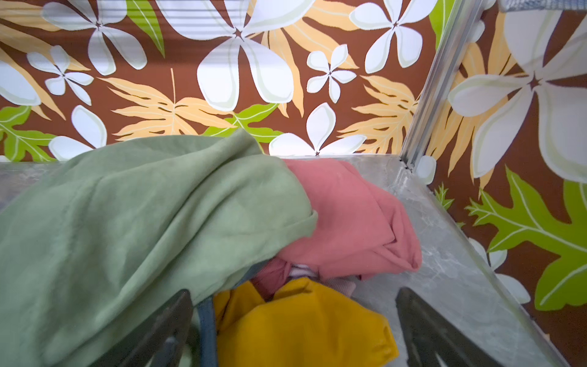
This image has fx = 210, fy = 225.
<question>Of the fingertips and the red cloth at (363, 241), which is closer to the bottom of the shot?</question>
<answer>the fingertips</answer>
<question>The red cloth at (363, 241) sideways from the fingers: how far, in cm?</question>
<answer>8.4 to the right</answer>
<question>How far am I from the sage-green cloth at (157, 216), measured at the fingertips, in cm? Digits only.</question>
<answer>8.5</answer>
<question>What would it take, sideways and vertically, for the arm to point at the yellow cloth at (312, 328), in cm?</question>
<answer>1.8 to the right, then 8.8 down</answer>
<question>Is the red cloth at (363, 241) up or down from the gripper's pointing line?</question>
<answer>down</answer>
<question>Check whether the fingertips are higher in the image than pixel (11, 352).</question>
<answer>yes</answer>
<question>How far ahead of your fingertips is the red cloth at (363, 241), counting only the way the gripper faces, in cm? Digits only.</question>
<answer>12.2</answer>
